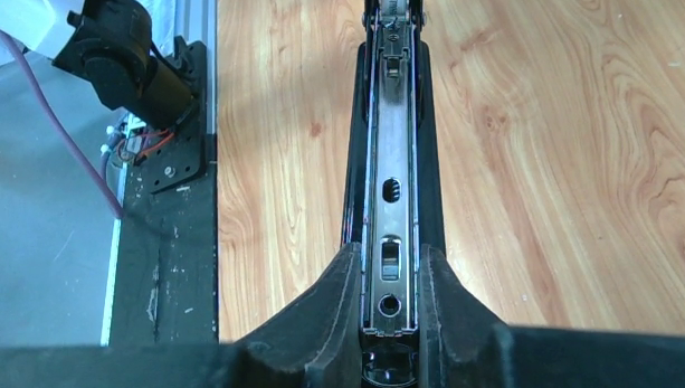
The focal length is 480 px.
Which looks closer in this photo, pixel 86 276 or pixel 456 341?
pixel 456 341

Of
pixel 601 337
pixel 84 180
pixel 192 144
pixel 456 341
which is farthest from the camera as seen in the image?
pixel 84 180

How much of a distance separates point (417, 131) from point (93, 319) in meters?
0.45

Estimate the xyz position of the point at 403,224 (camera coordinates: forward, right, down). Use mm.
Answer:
(138, 18, 9)

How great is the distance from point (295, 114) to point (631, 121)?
0.30 metres

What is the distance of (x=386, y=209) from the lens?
0.462ft

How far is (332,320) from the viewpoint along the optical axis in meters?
0.09

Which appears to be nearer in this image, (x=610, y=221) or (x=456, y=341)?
(x=456, y=341)

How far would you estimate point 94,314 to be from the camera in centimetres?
49.2

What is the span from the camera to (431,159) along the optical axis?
6.04 inches

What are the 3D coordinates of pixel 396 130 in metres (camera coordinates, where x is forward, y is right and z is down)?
(0.156, 0.018, -0.021)

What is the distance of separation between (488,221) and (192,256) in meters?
0.28

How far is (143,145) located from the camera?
0.56 m

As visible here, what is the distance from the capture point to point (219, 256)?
45.4 centimetres

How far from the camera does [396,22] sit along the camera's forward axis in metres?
0.18

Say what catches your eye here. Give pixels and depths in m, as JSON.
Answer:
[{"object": "open metal magazine channel", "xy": [389, 136], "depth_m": 0.155}]

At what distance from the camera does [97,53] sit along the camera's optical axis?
1.453 ft

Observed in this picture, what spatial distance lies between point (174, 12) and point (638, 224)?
0.62 meters
